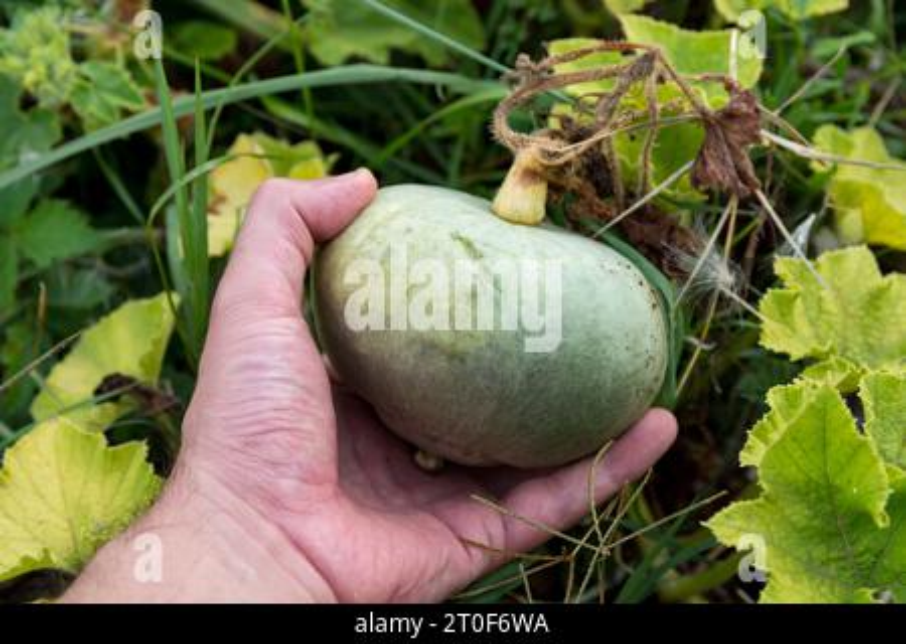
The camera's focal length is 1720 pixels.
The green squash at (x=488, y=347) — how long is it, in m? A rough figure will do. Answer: 0.12 m
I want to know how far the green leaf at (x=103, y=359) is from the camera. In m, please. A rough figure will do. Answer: 0.67 m
